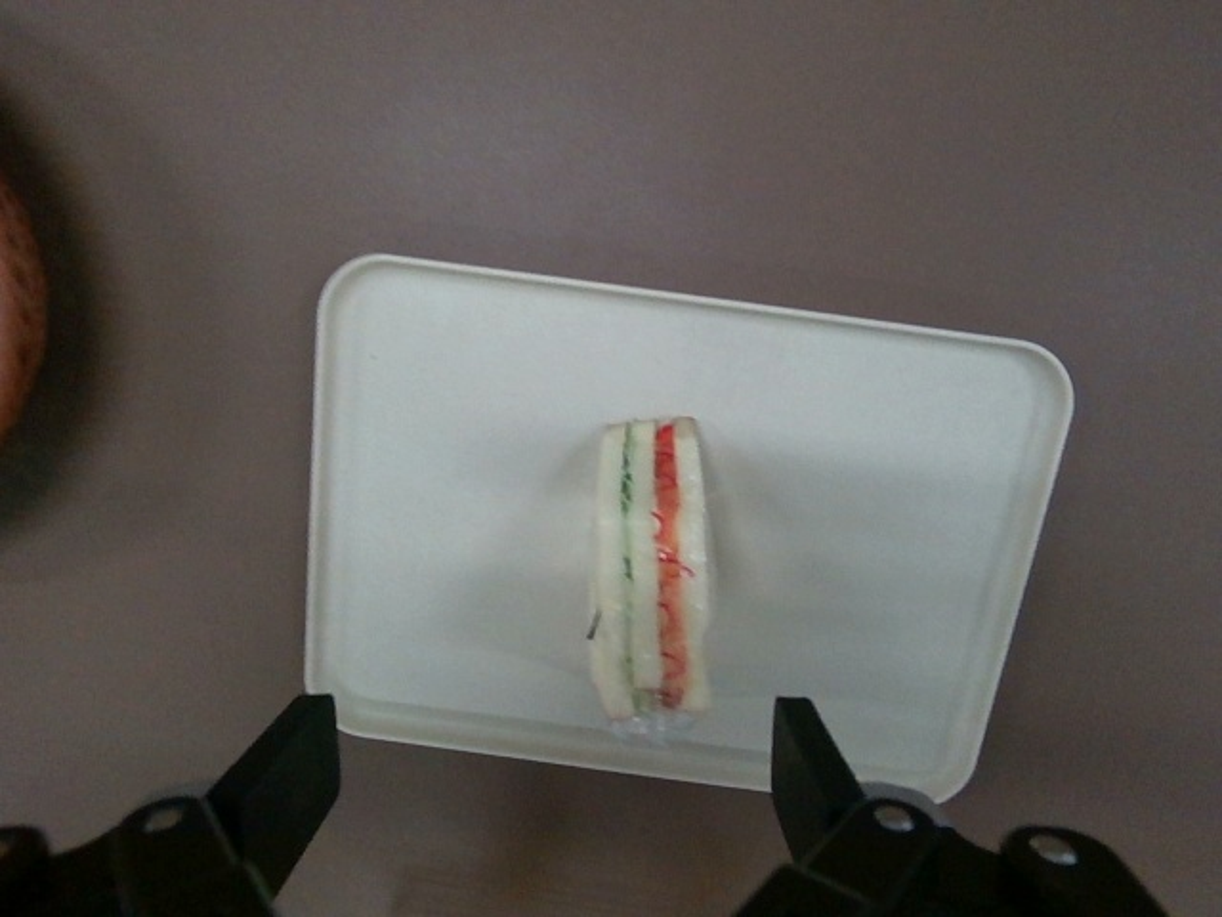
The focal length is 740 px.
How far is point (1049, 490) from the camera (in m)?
0.385
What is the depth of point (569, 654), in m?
0.414
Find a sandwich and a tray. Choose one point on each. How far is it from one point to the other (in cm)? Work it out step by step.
Sandwich: pixel (650, 577), depth ≈ 32.9 cm
Tray: pixel (440, 480), depth ≈ 39.5 cm
Offset across the image ≈ 11.7 cm
Depth offset = 39.5 - 32.9 = 6.6 cm
Total distance = sqrt(offset across the image^2 + depth offset^2) = sqrt(11.7^2 + 6.6^2) = 13.4 cm
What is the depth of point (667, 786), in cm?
43.3
